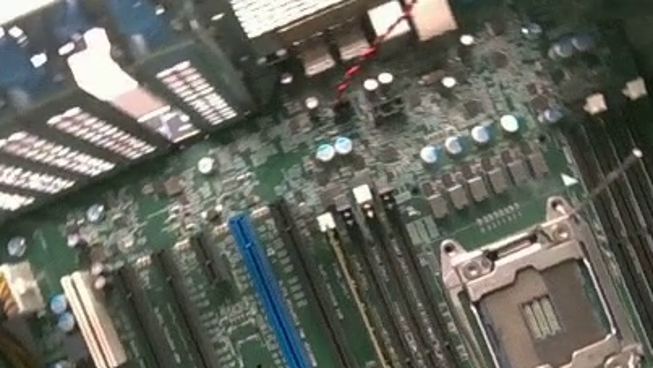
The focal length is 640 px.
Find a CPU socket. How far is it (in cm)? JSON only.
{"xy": [537, 305], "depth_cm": 30.9}
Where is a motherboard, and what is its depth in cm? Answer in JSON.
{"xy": [451, 237], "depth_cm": 31.0}
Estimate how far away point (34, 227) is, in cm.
30.9
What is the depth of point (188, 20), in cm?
20.1
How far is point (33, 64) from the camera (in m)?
0.194
